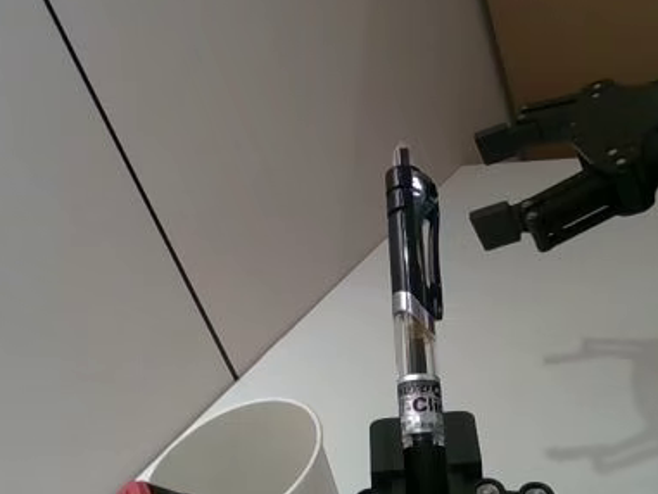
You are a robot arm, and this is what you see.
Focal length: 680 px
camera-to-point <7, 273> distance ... 466 millimeters
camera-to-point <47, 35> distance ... 478 millimeters
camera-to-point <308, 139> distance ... 671 millimeters
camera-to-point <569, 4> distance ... 801 millimeters
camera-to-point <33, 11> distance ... 471 millimeters
